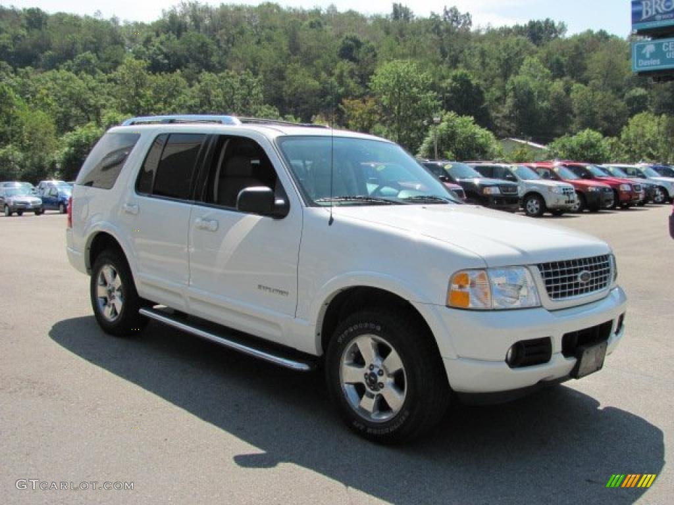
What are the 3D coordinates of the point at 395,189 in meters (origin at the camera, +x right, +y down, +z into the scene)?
(0.45, -0.48, 4.85)

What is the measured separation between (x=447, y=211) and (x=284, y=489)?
7.20ft

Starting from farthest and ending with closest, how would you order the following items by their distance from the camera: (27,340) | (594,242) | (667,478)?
(27,340)
(594,242)
(667,478)

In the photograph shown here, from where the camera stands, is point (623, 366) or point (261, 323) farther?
point (623, 366)

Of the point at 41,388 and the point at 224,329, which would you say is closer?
the point at 41,388

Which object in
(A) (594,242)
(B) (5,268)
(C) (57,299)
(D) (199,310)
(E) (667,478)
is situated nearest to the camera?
(E) (667,478)

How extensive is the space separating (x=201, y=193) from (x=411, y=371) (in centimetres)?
242

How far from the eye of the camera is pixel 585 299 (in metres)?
3.86

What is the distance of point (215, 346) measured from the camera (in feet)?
19.4

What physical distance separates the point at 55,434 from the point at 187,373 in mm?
1300

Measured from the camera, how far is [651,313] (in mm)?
7465

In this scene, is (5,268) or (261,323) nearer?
(261,323)

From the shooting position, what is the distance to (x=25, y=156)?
59.1 metres

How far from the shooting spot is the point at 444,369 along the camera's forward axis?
3658 millimetres

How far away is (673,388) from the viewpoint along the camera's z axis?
4.93 meters

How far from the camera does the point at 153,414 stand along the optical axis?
4.26 m

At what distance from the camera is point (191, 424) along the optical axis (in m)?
4.11

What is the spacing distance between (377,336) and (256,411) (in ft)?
3.76

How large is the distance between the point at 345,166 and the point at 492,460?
7.70ft

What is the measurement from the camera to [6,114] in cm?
6069

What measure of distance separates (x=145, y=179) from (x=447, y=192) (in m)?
2.69

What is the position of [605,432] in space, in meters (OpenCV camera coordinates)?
(1.74, 1.16, 4.09)

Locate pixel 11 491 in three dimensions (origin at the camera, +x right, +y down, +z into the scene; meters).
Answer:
(-1.67, 1.23, 3.25)
